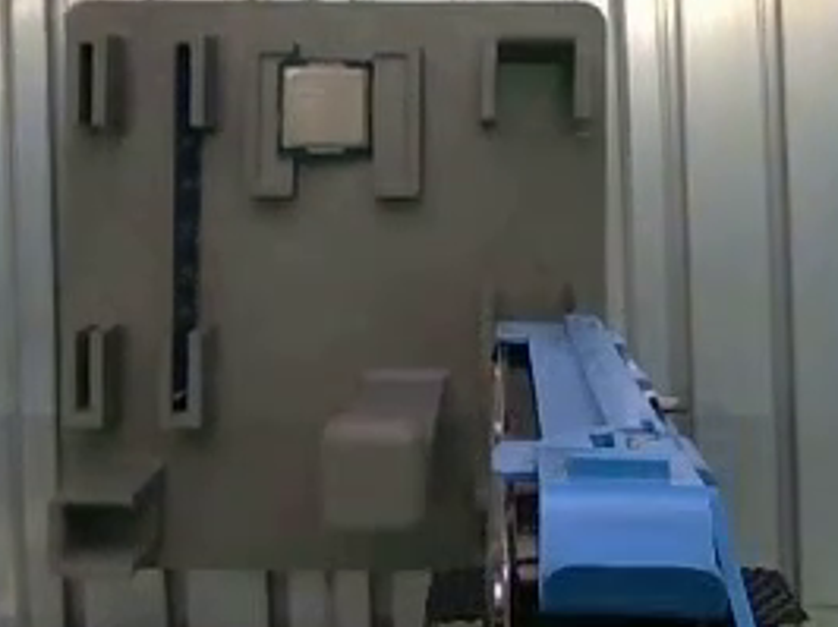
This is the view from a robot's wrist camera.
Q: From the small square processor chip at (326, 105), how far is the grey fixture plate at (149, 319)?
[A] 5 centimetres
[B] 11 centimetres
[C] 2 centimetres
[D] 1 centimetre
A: B
